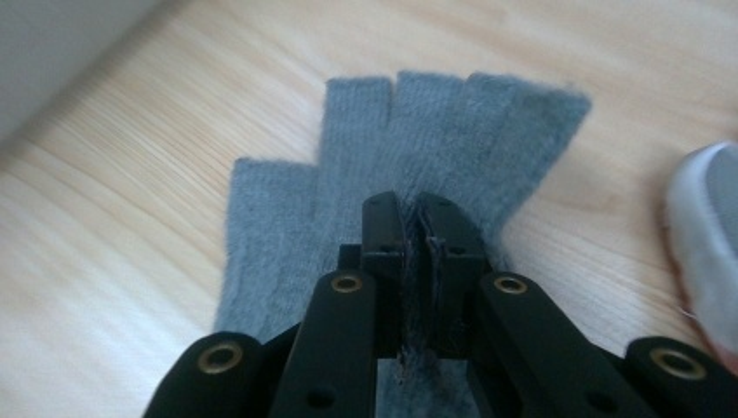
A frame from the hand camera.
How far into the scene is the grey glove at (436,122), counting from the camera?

about 12.5 centimetres

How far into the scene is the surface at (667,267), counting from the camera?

about 12.3 centimetres

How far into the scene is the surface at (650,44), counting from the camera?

about 15.7 centimetres

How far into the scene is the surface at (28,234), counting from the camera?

about 14.4 centimetres

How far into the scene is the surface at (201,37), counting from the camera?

about 17.6 centimetres

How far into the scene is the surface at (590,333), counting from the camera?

about 11.7 centimetres

